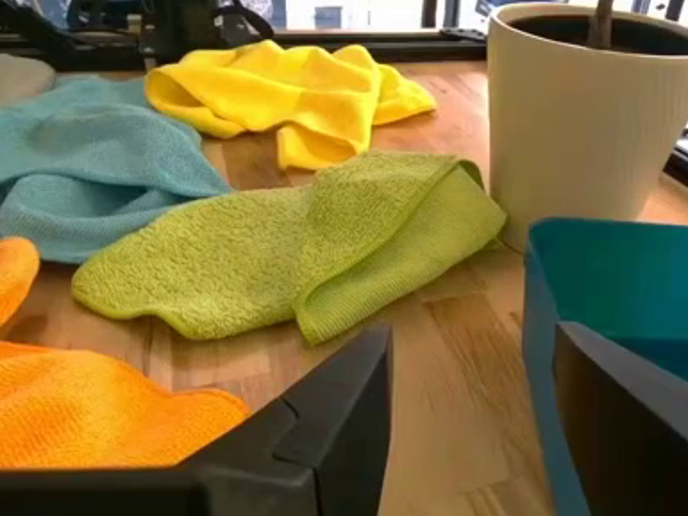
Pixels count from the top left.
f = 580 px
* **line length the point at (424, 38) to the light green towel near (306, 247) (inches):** 22.1
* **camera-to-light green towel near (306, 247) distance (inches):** 12.9
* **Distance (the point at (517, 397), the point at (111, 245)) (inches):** 9.3
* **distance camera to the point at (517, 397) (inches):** 10.5
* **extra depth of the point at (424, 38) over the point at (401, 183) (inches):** 17.8
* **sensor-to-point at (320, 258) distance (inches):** 12.5
